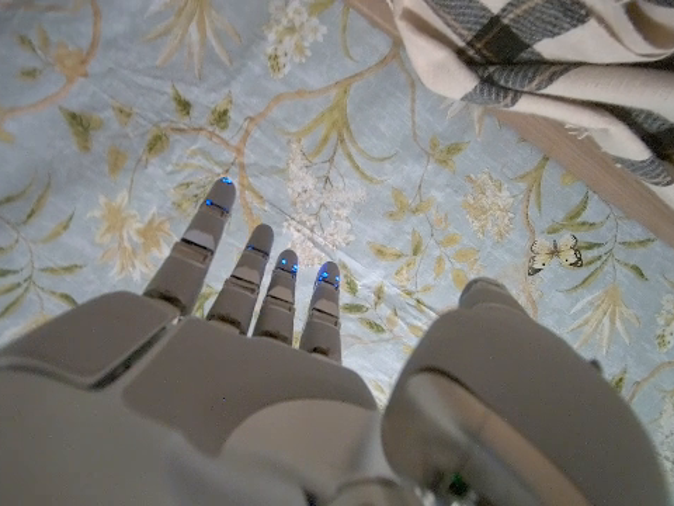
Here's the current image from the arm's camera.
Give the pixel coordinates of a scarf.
(575, 70)
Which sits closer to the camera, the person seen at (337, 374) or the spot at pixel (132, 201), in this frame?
I don't see a person.
